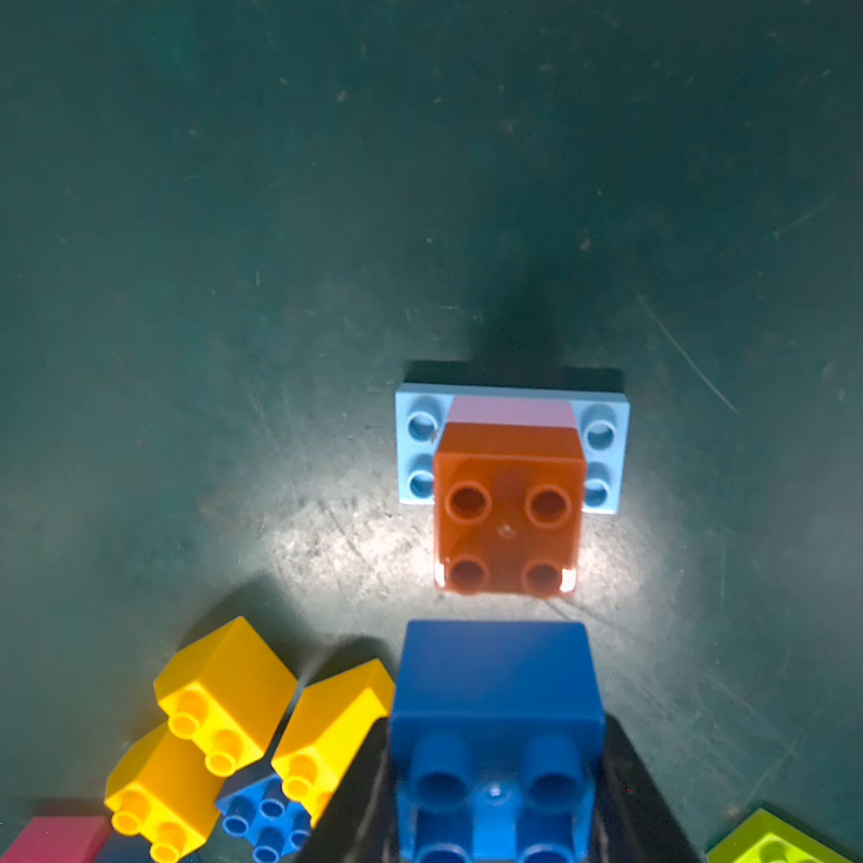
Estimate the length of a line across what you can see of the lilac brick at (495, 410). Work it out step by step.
Physical size ≈ 3.2 cm
Edge pixels: (449, 408), (573, 415)
Apparent size = √((573 - 449)² + (415 - 408)²) = 124 px
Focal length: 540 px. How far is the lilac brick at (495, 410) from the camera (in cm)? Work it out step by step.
Distance = focal length · physical size / apparent size = 540 · 3.2 / 124 = 13.9 cm
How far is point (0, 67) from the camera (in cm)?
13.3
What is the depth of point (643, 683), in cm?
18.6
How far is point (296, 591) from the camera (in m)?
0.18
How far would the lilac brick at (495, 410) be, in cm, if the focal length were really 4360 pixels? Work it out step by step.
Distance = focal length · physical size / apparent size = 4360 · 3.2 / 124 = 112.5 cm
